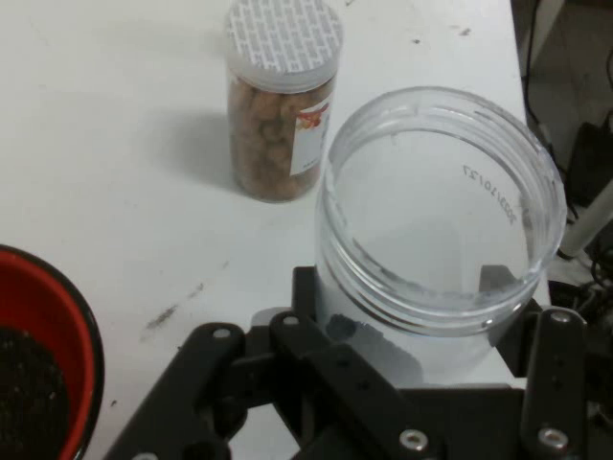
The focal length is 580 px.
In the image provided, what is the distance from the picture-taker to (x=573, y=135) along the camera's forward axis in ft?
3.958

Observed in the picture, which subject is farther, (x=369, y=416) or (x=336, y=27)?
(x=336, y=27)

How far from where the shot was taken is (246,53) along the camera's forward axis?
0.300m

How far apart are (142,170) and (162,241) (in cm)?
5.9

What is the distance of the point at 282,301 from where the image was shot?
360 millimetres

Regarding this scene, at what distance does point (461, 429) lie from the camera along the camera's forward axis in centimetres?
10.7

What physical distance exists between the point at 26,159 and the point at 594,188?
1.019 metres

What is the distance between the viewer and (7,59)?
443mm

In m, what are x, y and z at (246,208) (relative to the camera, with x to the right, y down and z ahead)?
(-0.041, -0.014, 0.393)

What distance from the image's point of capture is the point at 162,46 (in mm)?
465

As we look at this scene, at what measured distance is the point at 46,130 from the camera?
412 millimetres

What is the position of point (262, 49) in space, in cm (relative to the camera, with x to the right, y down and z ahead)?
(-2.3, -9.4, 30.2)

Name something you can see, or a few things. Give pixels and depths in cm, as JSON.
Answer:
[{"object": "white lid", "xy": [284, 38], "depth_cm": 30.7}]

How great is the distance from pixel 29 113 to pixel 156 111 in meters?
0.088

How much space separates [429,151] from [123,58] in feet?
1.140

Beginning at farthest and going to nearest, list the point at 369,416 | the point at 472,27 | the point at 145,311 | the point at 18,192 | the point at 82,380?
1. the point at 472,27
2. the point at 18,192
3. the point at 145,311
4. the point at 82,380
5. the point at 369,416

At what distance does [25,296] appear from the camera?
304 millimetres
